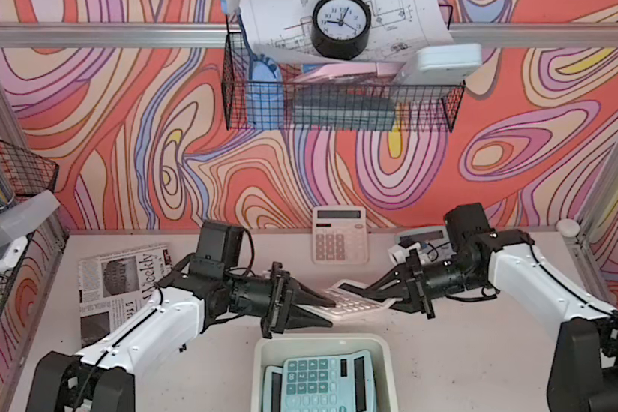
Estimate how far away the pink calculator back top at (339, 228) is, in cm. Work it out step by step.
Physical size ≈ 12.4 cm
Endpoints: (311, 228), (367, 228)
Apparent size = 367 - 311 = 56 px
Focal length ≈ 550 px
Distance from the camera = focal length × physical size / apparent size = 550 × 12.4 / 56 = 121.8 cm
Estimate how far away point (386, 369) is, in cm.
85.8
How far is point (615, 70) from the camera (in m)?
0.982
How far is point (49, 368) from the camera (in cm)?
50.8
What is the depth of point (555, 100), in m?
1.029
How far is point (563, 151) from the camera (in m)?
1.123
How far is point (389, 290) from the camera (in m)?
0.857
